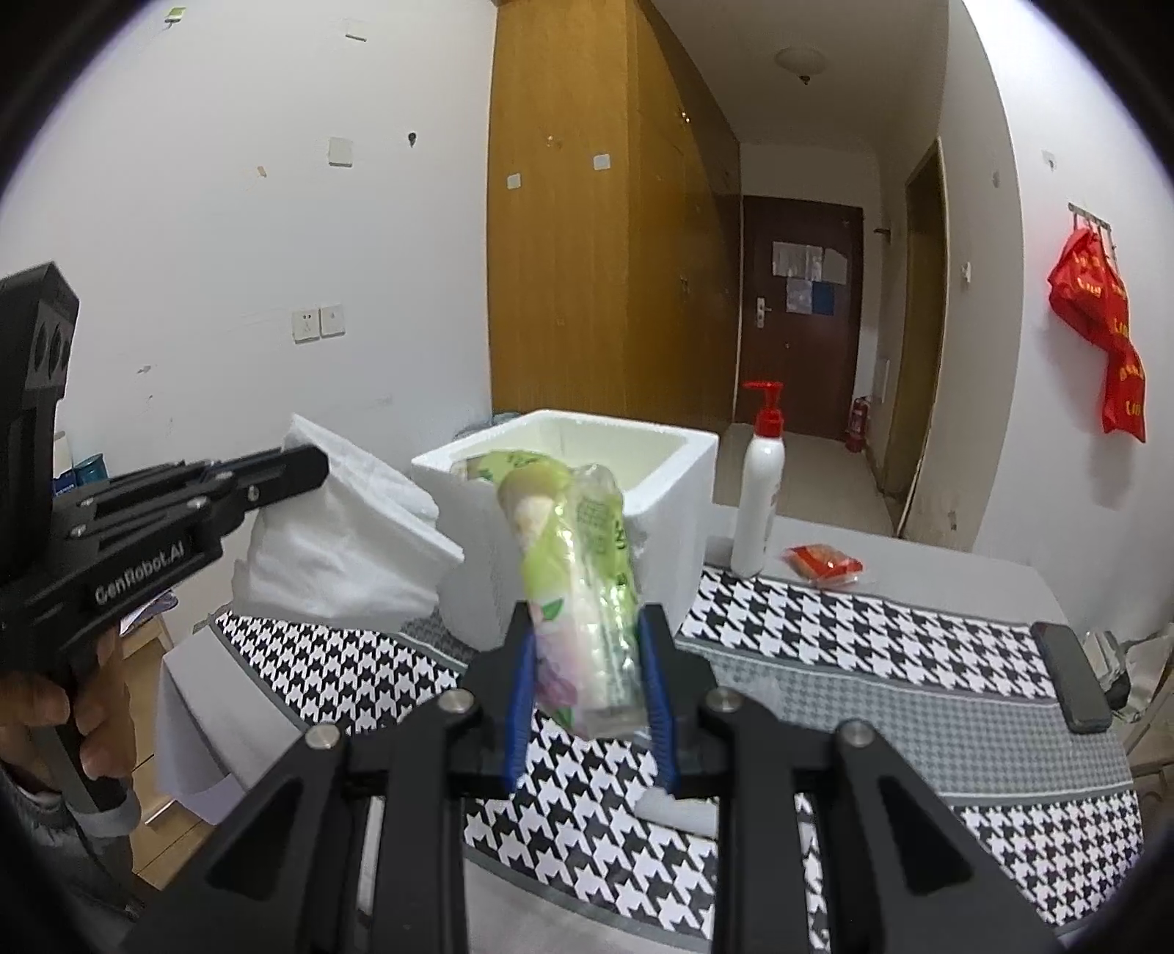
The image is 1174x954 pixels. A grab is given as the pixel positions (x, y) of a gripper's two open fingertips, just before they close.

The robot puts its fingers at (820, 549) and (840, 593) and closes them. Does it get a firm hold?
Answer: Yes

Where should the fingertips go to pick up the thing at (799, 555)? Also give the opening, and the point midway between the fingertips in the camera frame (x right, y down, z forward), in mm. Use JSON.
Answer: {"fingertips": [[805, 583], [867, 575]], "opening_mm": 84, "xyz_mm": [264, 84, 419]}

